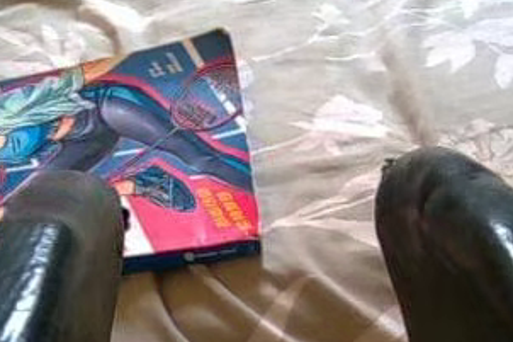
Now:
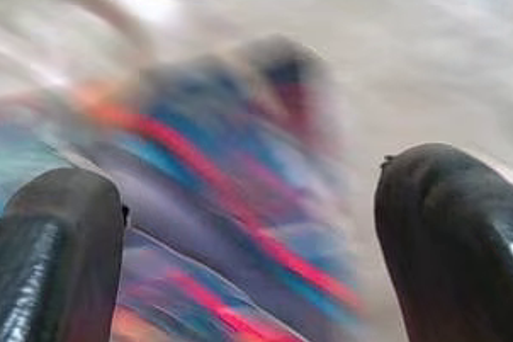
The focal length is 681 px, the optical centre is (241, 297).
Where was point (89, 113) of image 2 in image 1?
[94, 80]
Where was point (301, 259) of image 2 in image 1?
[229, 148]
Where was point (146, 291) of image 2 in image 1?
[137, 170]
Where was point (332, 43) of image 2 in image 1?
[249, 39]
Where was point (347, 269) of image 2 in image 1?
[257, 156]
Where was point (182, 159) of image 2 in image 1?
[156, 101]
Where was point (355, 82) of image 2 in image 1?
[264, 61]
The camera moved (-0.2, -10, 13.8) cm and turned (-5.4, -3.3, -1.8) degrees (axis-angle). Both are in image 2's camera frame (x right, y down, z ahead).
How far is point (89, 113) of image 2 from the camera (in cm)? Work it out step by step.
In image 1: (94, 80)
Lens distortion: small
Corrected for the turn = (94, 80) rotated by (5.4, 3.3, 1.8) degrees = (138, 6)
Shift in y = 6 - 113 = -107 px
Pixels from centre = 6 - 297 = -291 px
Depth = (focal length · move down - pixels from centre · move ahead) / shift = (681 · (-10) - (-291) · 13.8) / (-107) = (-6810 - (-4015.8)) / (-107) = -2794.2 / (-107) = 26.1 cm
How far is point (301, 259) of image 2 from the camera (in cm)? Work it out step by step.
In image 1: (229, 148)
Lens distortion: small
Corrected for the turn = (229, 148) rotated by (5.4, 3.3, 1.8) degrees = (274, 79)
Shift in y = 79 - 259 = -180 px
Pixels from centre = 79 - 297 = -218 px
Depth = (focal length · move down - pixels from centre · move ahead) / shift = (681 · (-10) - (-218) · 13.8) / (-180) = (-6810 - (-3008.4)) / (-180) = -3801.6 / (-180) = 21.1 cm
